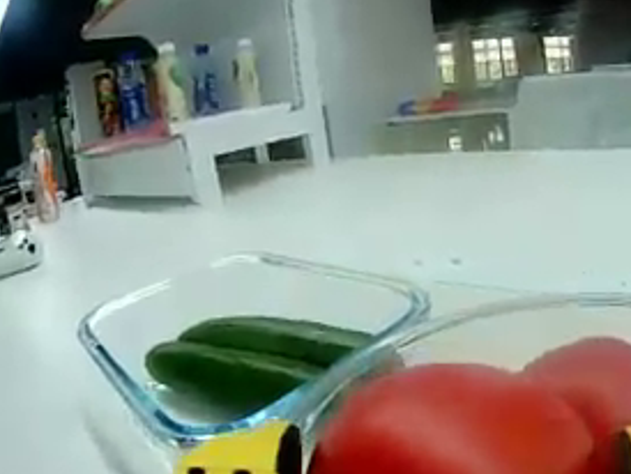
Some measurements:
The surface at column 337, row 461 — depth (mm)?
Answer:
about 94 mm
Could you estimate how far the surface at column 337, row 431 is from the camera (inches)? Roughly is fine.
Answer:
about 4 in
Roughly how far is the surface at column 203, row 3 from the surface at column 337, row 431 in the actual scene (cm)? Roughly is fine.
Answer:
about 131 cm
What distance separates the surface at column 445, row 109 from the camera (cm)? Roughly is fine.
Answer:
about 264 cm
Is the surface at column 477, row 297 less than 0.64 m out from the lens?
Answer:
yep
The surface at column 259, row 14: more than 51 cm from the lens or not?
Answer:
yep
